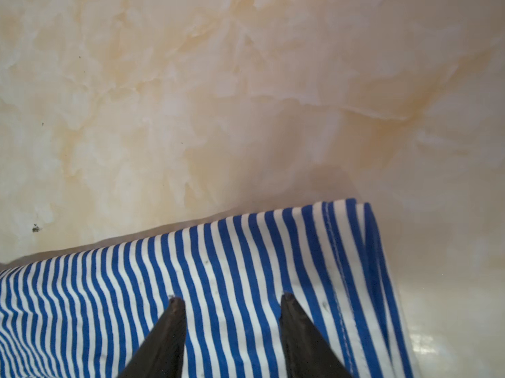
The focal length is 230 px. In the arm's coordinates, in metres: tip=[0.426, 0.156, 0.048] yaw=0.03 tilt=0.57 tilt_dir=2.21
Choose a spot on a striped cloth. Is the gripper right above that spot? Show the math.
Striped cloth: pixel (48, 325)
Going straight down, the gripper lands at: (244, 284)
Offset right in the image ≈ -0.143 m
Offset up in the image ≈ -0.048 m
Image right, in the arm's axes = (cos(yaw), sin(yaw)) = (cos(0.03), sin(0.03)) = (1.000, 0.030)
Image up, in the arm's axes = (-sin(yaw), cos(yaw)) = (-0.030, 1.000)
Move = offset right × image right + offset up × image up = -0.143 × (1.000, 0.030) + (-0.048) × (-0.030, 1.000) = (-0.142, -0.052) m
Target = tip + move = (0.426, 0.156) + (-0.142, -0.052) = (0.284, 0.104) m
Length of the move = √((-0.142)² + (-0.052)²) = 0.151 m
Lined up (within 0.02 m)? 0.151 ≥ 0.02, so no
